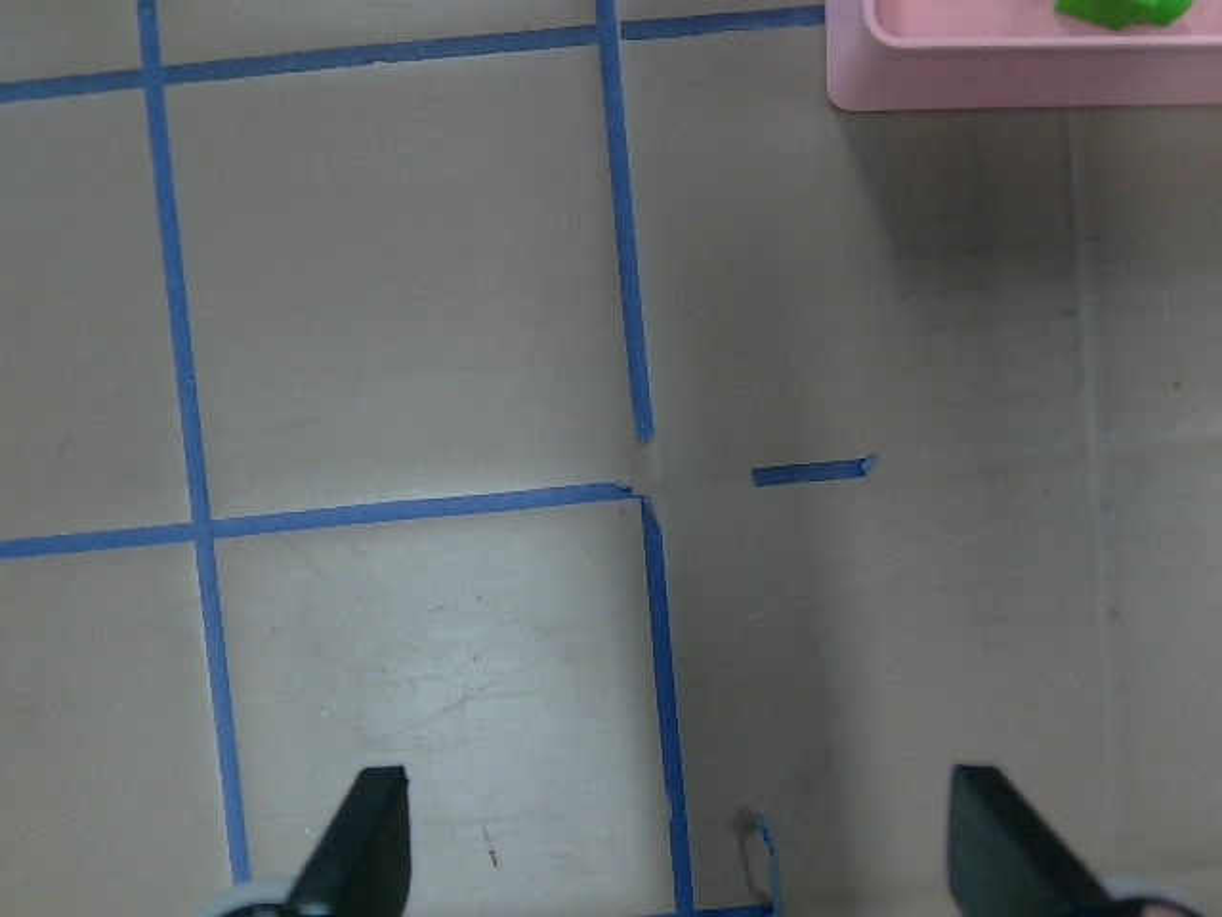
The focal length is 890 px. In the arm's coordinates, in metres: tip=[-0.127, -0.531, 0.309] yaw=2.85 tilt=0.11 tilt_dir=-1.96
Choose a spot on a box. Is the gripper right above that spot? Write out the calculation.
Box: pixel (995, 77)
Where the gripper would land: (638, 568)
Gap right in the picture ≈ 0.170 m
Gap up in the picture ≈ 0.234 m
Picture right, in the arm's axes = (cos(yaw), sin(yaw)) = (cos(2.85), sin(2.85)) = (-0.958, 0.287)
Picture up, in the arm's axes = (-sin(yaw), cos(yaw)) = (-0.287, -0.958)
Move = gap right × picture right + gap up × picture up = 0.170 × (-0.958, 0.287) + 0.234 × (-0.287, -0.958) = (-0.230, -0.175) m
Goal = tip + move = (-0.127, -0.531) + (-0.230, -0.175) = (-0.357, -0.706) m
Distance to move = √((-0.230)² + (-0.175)²) = 0.289 m
Lined up (within 0.02 m)? 0.289 ≥ 0.02, so no
